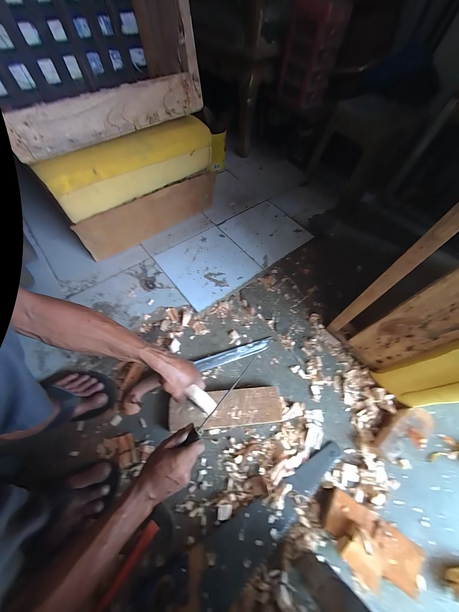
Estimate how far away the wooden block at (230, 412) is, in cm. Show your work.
Opposite edges: (168, 416), (282, 404)
Physical size ≈ 28.9 cm
Size in the image = √((282 − 168)² + (416 − 404)²) = 115 px
Focal length ≈ 210 px
Distance = focal length × physical size ÷ size in the image = 210 × 28.9 ÷ 115 = 52.8 cm
